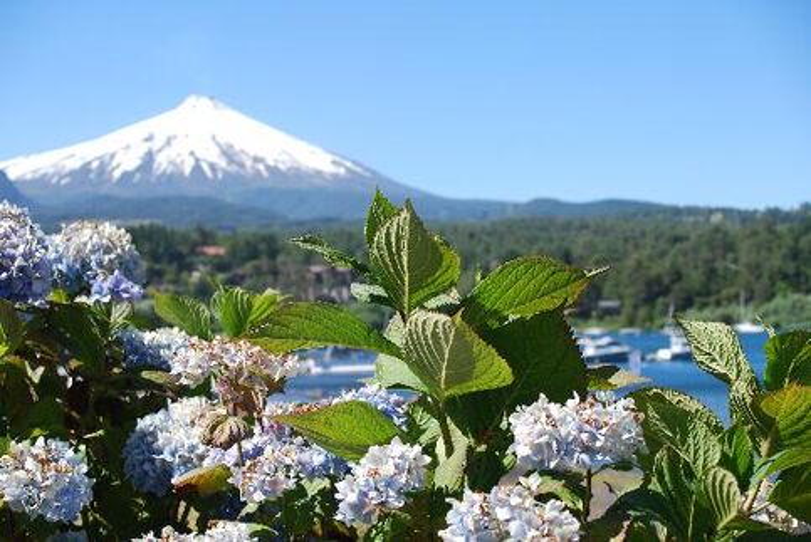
Input: Depth to the plant stem @ [444, 427], please. Answer in cm.
Output: The plant stem @ [444, 427] sits about 161 cm away.
Input: Find the distance between the blue hydrangea flower @ [167, 445] and the camera. Answer in cm.
Output: Roughly 196 cm from the viewpoint.
Input: depth of the green leaf @ [318, 329]
Answer in cm.
Output: 160 cm, roughly.
Input: 310 cm — is the spot at [543, 284] closer than that to the camera? Reply YES or NO.
Output: YES
Input: Depth of the hydrangea flower cluster @ [575, 433] from the viewer? Answer in cm.
Output: About 146 cm.
Input: Which of these two is further from the camera: the spot at [128, 400], the spot at [556, 277]?
Output: The farther one is the spot at [128, 400].
Input: Based on this photo, what's the distance between the blue hydrangea flower @ [167, 445] and the spot at [543, 284]? Answer in cm.
Output: Just about 57 cm.
Input: The hydrangea flower cluster @ [575, 433] is how far from the green leaf @ [318, 329]? Answer in cm.
Output: Roughly 28 cm in a straight line.
